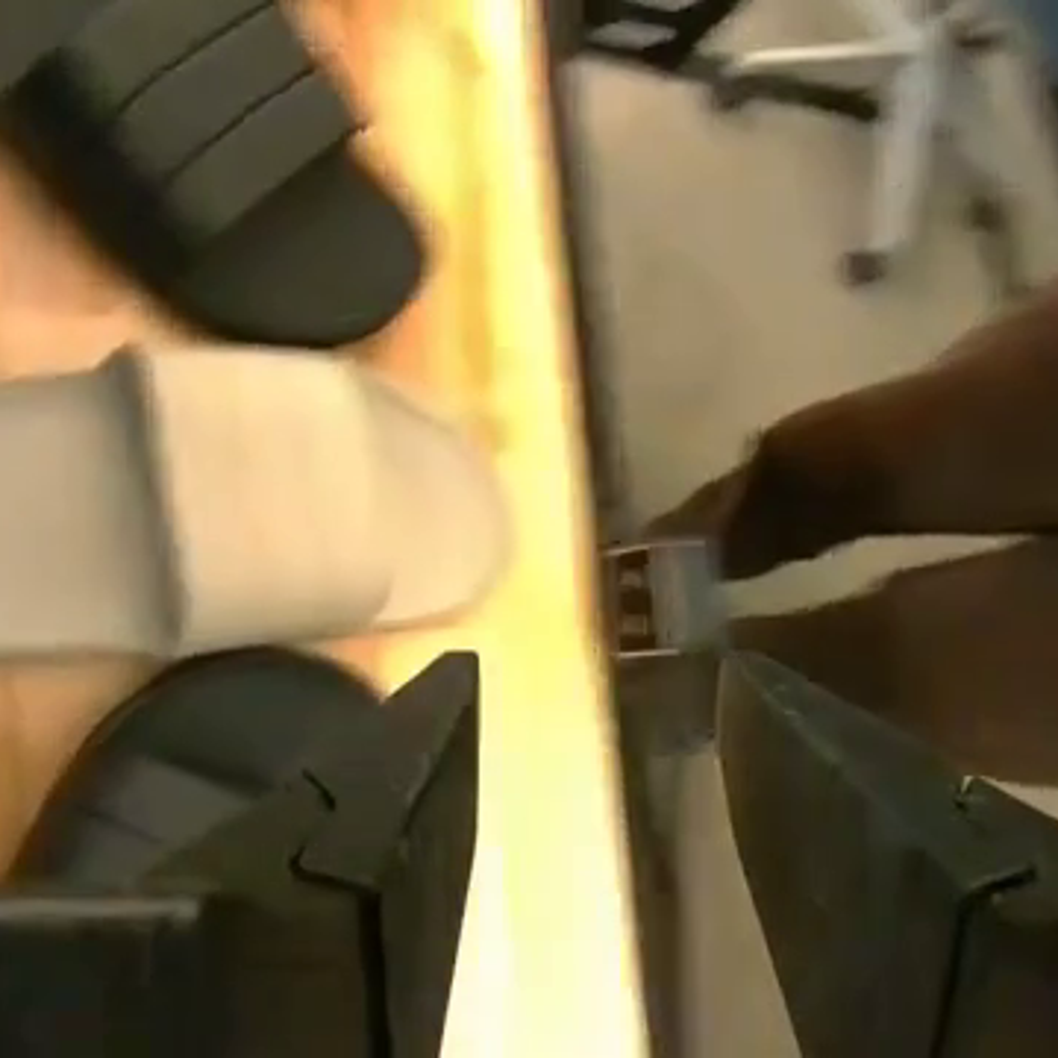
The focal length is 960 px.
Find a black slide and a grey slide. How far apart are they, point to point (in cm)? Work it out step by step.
Black slide: at (163, 101), depth ≈ 30.7 cm
Grey slide: at (189, 501), depth ≈ 28.0 cm
Offset across the image ≈ 13.2 cm
Depth offset = 30.7 − 28.0 = 2.7 cm
Total distance = √(offset across the image² + depth offset²) = √(13.2² + 2.7²) = 13.5 cm
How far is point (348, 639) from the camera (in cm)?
35.4
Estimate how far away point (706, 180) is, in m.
1.58
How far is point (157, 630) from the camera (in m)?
0.30
